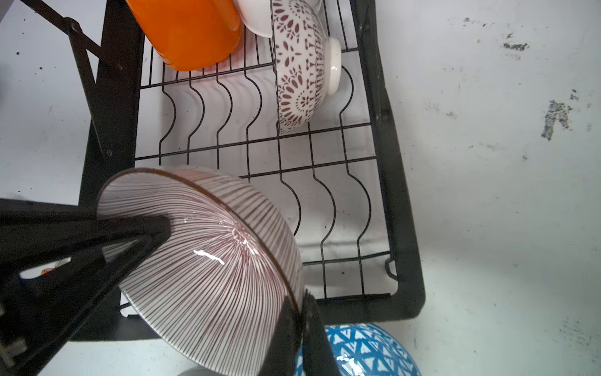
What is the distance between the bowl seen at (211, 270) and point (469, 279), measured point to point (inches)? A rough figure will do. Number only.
10
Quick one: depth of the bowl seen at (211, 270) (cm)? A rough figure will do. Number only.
15
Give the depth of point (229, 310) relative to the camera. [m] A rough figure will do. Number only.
0.14
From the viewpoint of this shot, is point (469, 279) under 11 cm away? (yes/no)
no
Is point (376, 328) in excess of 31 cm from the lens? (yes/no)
no
